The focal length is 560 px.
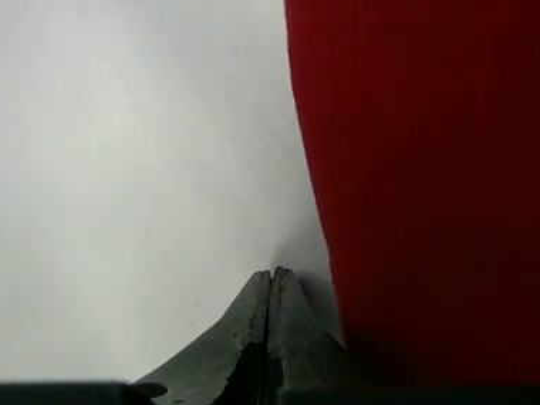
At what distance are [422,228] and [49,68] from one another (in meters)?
0.14

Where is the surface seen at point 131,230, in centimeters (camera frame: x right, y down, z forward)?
(-4.3, 0.9, 17.8)

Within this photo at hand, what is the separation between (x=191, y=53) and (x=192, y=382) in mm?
93

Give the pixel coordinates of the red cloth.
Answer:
(520, 120)

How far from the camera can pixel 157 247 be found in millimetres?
171

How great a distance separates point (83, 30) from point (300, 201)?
0.09 meters

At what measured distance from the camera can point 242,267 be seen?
0.15 metres

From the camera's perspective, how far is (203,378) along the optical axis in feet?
0.26

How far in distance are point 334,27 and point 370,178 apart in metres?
0.03

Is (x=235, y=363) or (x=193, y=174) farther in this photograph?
(x=193, y=174)

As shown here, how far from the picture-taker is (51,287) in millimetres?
224

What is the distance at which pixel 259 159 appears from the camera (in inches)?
5.35

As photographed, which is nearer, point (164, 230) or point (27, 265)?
point (164, 230)

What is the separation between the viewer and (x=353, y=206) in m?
0.12

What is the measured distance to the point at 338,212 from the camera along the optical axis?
12.4 cm

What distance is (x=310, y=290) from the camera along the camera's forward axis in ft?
0.44

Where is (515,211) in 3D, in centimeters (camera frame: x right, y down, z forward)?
(5.0, 0.2, 11.3)

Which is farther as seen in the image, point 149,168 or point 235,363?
point 149,168
